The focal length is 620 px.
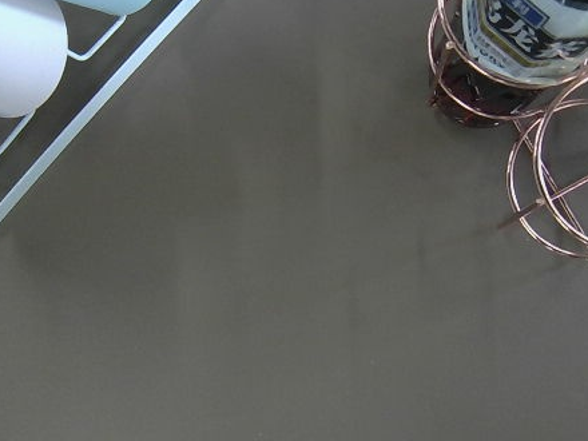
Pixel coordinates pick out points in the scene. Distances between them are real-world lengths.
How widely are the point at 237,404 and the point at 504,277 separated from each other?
0.624 ft

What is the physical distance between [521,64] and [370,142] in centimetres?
14.7

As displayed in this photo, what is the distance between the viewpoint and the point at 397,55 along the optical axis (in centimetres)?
40.7

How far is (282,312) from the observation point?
0.40 m

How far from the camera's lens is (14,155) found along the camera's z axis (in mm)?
433

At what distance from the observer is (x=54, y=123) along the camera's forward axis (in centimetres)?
43.1

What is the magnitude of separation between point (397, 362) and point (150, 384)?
0.16 metres

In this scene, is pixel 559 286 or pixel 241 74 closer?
pixel 559 286

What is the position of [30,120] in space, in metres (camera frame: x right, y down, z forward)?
(-0.178, -0.067, 0.433)

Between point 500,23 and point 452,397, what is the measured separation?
23.3 centimetres

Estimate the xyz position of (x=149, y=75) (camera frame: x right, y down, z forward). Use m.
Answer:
(-0.097, -0.097, 0.428)

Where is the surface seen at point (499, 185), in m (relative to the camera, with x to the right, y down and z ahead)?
(0.131, -0.023, 0.392)

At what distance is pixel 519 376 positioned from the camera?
0.38m

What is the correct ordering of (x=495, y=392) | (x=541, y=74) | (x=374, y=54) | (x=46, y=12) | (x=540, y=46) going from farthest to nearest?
(x=374, y=54)
(x=495, y=392)
(x=46, y=12)
(x=541, y=74)
(x=540, y=46)

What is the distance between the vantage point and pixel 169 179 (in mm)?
420

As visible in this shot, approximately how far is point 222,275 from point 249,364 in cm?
6.0

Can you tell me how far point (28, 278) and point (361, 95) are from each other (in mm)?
253

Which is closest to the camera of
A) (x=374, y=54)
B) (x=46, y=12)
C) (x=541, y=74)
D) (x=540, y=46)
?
(x=540, y=46)

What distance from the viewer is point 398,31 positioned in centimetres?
40.9

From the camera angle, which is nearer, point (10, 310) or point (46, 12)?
point (46, 12)

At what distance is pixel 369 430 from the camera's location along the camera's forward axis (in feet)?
1.27

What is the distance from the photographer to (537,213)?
1.268ft

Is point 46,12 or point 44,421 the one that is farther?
point 44,421
